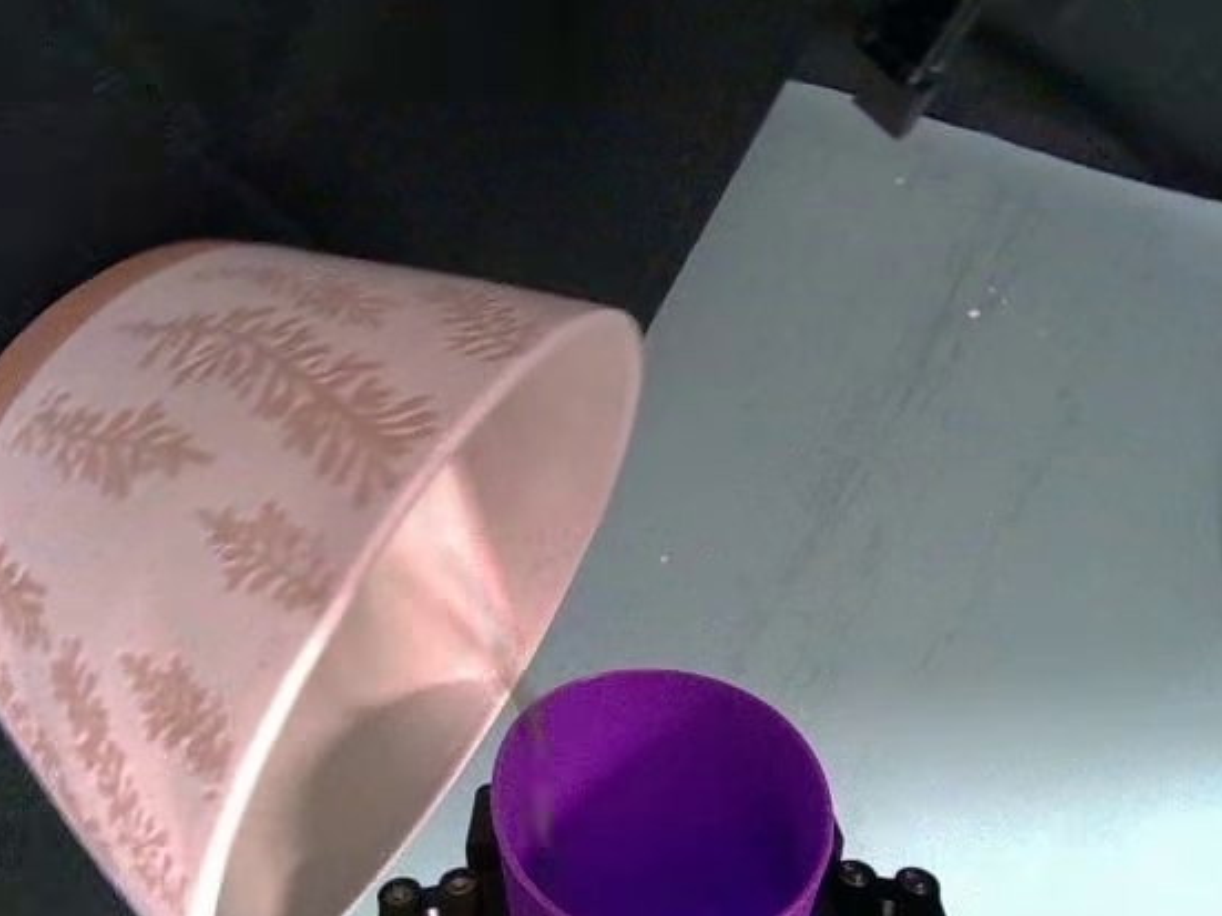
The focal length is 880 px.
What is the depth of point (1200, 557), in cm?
70.8
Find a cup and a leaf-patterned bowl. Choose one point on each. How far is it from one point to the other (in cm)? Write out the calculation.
Cup: pixel (662, 803), depth ≈ 16.4 cm
Leaf-patterned bowl: pixel (267, 504), depth ≈ 10.8 cm
Difference in the image plane ≈ 7.8 cm
Depth difference = 16.4 − 10.8 = 5.6 cm
Distance = √(difference in the image plane² + depth difference²) = √(7.8² + 5.6²) = 9.6 cm
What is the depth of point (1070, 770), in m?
0.697
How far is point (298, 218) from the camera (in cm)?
18.2
